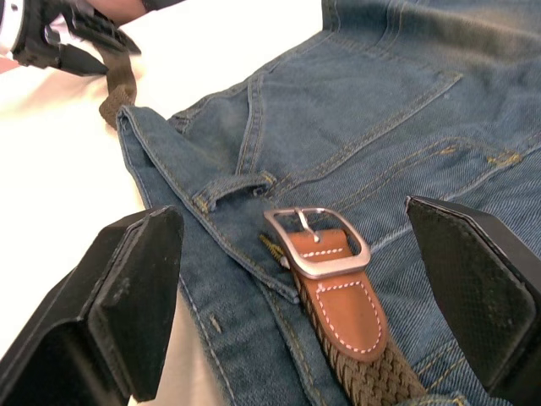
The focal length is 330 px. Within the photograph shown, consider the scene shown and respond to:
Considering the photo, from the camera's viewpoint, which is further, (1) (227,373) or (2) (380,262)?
(2) (380,262)

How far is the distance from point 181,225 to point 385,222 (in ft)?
0.379

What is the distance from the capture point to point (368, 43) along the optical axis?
0.327 meters

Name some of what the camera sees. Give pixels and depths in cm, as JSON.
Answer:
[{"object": "buckle", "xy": [317, 244], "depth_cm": 15.0}]

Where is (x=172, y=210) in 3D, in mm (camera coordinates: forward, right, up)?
(94, -28, -4)

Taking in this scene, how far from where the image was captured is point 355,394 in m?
0.112

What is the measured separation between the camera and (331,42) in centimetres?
34.0

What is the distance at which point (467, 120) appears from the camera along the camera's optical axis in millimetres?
223

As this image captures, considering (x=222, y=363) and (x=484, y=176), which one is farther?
(x=484, y=176)

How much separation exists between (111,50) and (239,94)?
0.480 ft

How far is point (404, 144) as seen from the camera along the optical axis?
0.214 metres

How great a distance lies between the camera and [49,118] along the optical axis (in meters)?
0.358

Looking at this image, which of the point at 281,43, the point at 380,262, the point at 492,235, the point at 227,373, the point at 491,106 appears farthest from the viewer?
the point at 281,43

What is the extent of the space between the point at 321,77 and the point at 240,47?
143mm

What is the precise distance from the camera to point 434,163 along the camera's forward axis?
0.198 metres

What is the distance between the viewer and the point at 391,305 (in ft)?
0.485

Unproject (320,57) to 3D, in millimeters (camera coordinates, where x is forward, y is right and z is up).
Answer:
(324, 50, 139)

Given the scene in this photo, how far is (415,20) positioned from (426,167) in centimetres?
18.0
